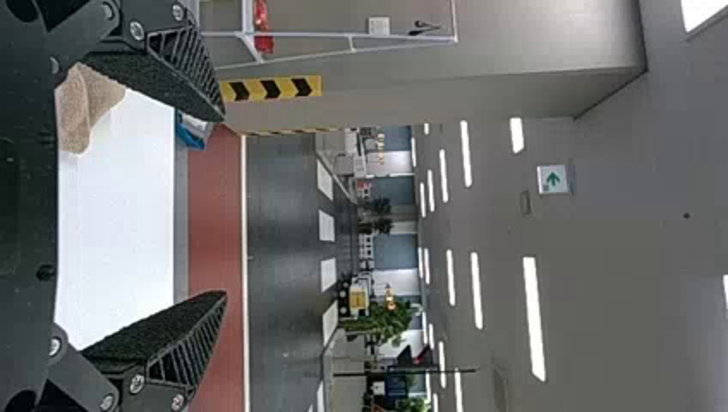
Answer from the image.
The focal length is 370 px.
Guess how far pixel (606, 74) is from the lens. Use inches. About 87.0 in
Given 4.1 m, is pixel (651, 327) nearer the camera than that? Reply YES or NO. YES
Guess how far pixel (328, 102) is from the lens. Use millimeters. About 2397 mm
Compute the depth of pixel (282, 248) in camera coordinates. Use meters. About 4.319 m
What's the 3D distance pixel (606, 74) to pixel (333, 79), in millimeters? About 1633 mm
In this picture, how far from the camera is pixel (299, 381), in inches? About 182.3 in
